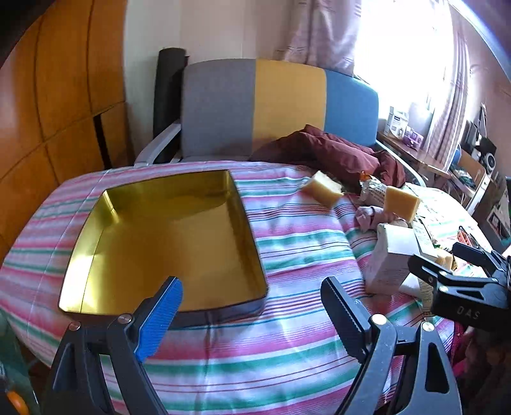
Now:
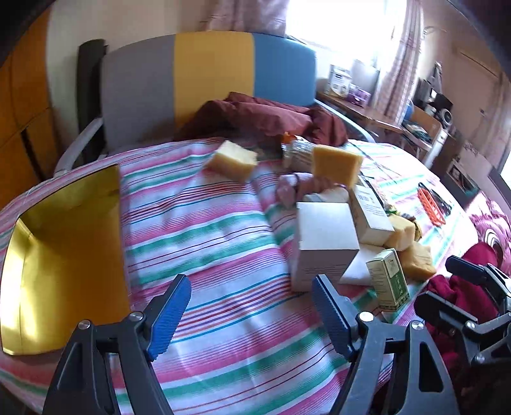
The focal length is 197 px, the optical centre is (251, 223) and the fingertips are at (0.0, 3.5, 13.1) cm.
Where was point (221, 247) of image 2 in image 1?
[318, 253]
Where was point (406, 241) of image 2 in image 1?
[445, 267]
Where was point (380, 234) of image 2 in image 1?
[428, 258]
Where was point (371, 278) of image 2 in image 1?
[420, 289]
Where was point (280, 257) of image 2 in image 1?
[358, 267]
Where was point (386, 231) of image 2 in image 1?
[432, 256]
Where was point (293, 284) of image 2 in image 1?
[368, 287]
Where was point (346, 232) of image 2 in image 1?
[412, 249]
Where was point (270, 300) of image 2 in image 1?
[352, 295]
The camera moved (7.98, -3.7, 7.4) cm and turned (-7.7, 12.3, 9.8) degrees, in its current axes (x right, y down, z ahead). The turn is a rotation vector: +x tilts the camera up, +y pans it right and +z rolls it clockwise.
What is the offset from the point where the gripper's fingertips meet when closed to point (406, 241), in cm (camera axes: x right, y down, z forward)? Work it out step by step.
Same point in image 1: (445, 267)
Lens distortion: too large to triangulate
Depth by eye ≈ 23.3 cm
Right of the camera ≈ 23.8 cm
Down from the camera ≈ 2.8 cm
Offset = (right, down, depth) − fingertips = (23.8, 2.8, 23.3) − (0.0, 3.5, 13.1) = (23.8, -0.7, 10.2) cm
Would the fingertips close on that exact spot? no
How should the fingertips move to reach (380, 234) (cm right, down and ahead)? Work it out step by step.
Same point in image 1: (428, 258)
Lens distortion: too large to triangulate
Depth by eye ≈ 23.5 cm
Right of the camera ≈ 18.3 cm
Down from the camera ≈ 1.6 cm
Offset = (right, down, depth) − fingertips = (18.3, 1.6, 23.5) − (0.0, 3.5, 13.1) = (18.3, -1.9, 10.4) cm
Would the fingertips close on that exact spot? no
